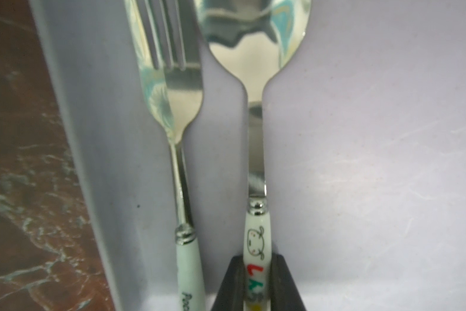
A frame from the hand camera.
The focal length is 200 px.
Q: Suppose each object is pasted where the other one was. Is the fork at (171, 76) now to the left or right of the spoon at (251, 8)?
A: right
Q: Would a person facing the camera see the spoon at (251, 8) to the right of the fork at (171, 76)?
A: no
